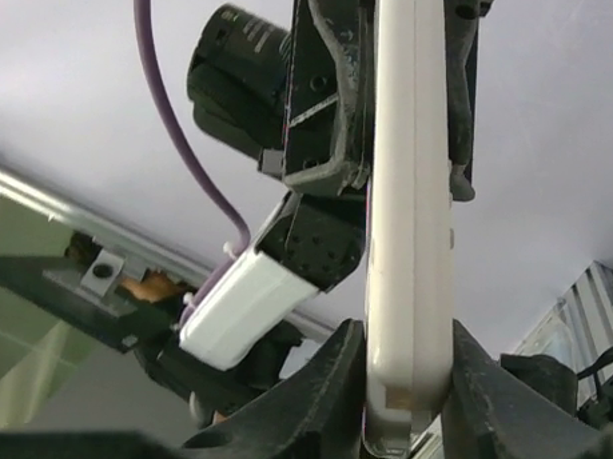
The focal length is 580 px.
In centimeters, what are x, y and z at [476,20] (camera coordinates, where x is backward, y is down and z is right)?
(-19.2, -7.1, 5.8)

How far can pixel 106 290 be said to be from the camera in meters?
0.83

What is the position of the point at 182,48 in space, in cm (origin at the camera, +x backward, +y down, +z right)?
(-71.9, -21.1, -14.1)

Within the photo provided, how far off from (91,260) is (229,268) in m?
0.53

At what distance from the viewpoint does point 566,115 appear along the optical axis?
638 mm

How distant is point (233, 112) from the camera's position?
29.8cm

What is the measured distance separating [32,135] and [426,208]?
2.675ft

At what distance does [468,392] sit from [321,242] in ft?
0.89

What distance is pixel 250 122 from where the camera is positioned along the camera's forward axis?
0.979 feet

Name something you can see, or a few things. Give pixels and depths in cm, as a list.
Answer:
- remote (409,199): 11.9 cm

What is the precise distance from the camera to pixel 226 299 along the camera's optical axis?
43.7 centimetres

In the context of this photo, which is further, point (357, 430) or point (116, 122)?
point (116, 122)

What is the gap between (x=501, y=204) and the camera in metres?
0.71

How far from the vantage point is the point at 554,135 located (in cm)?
65.3

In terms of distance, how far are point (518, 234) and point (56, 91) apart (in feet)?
2.01

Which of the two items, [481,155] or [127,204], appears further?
[127,204]

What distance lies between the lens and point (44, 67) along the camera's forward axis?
2.555ft

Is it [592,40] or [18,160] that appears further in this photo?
[18,160]
